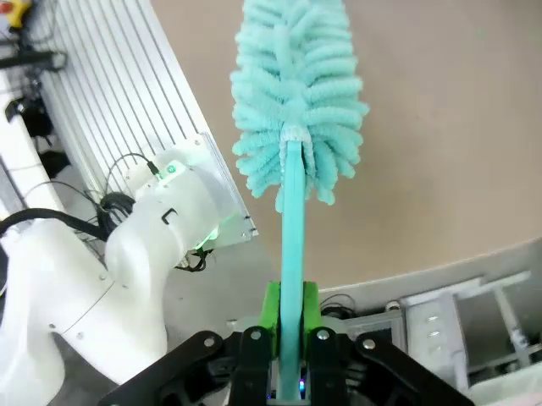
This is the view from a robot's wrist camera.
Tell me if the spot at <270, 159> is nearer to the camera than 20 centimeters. Yes.
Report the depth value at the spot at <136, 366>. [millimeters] 332
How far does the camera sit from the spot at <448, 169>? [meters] 0.346
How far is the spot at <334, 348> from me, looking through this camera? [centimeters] 9.2
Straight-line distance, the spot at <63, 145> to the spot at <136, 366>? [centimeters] 63.2
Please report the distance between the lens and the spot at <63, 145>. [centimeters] 67.2
